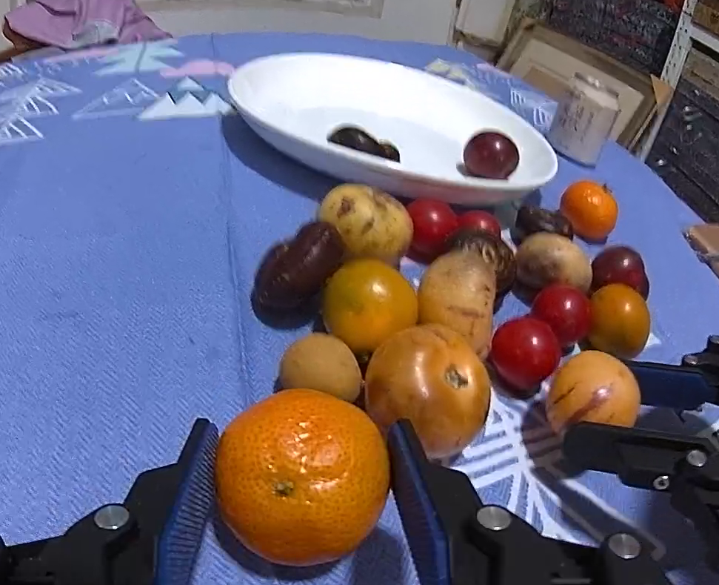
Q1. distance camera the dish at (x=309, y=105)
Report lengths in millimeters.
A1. 357mm

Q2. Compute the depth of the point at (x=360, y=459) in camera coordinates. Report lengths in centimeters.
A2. 10.3cm

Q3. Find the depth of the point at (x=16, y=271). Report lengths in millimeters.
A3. 171mm

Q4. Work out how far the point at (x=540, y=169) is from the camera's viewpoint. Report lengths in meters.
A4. 0.315m

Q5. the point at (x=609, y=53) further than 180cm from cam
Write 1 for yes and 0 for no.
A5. 0

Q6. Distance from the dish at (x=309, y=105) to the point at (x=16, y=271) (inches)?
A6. 10.4in

